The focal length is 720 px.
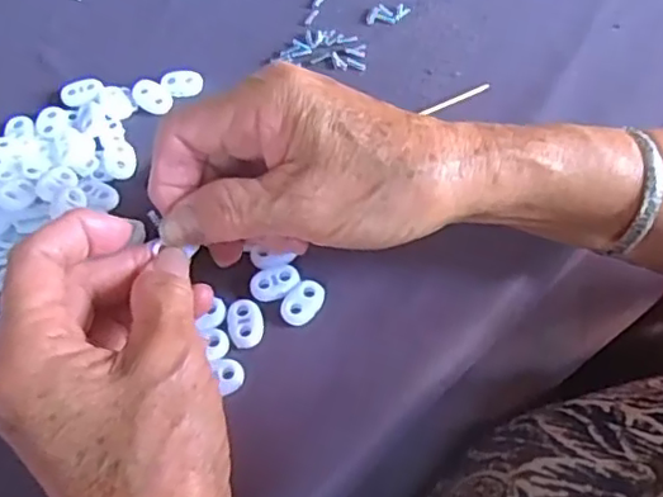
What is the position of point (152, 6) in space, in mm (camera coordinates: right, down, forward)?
(-107, -145, 434)

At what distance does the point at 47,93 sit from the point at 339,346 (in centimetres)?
22.1

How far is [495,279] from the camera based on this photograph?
1.069 feet

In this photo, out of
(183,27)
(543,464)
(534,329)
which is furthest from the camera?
(183,27)

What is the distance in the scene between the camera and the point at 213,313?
320 mm

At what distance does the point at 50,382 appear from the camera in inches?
8.45

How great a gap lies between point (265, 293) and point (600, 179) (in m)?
0.15

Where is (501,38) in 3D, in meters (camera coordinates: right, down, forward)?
(0.098, -0.120, 0.412)

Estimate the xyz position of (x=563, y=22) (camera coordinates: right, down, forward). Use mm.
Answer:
(136, -132, 419)

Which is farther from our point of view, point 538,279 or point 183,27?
point 183,27

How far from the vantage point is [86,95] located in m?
0.39

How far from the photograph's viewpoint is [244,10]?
434 mm

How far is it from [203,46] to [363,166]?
7.95 inches

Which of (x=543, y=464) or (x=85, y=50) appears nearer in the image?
(x=543, y=464)

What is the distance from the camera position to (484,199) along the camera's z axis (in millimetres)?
266

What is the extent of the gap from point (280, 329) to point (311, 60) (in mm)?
168

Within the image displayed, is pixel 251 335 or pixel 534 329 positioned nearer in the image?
pixel 251 335

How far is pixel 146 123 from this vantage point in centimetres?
38.8

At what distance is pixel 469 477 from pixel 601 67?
0.782 ft

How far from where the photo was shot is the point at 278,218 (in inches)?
10.28

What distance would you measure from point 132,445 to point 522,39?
0.32 m

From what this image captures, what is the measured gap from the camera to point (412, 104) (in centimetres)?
39.3

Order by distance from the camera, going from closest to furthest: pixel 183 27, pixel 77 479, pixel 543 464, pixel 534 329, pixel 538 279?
pixel 77 479 → pixel 543 464 → pixel 538 279 → pixel 534 329 → pixel 183 27
